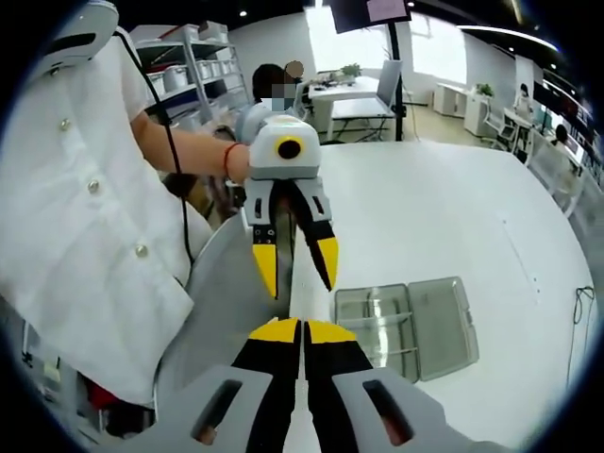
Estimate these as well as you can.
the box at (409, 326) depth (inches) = 9.6
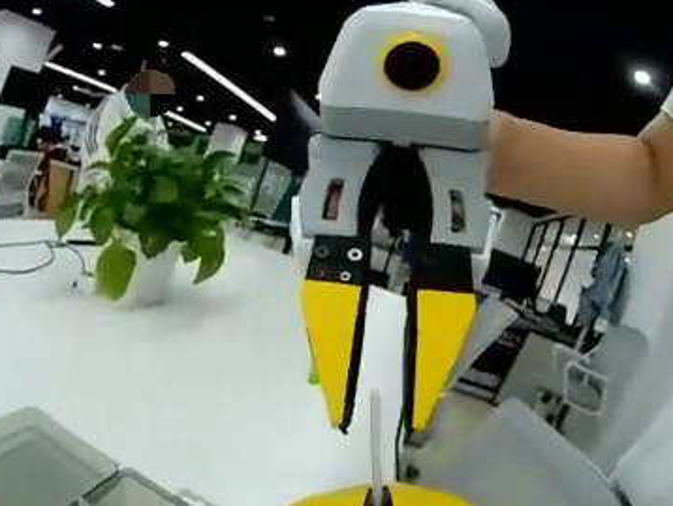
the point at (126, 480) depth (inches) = 8.1
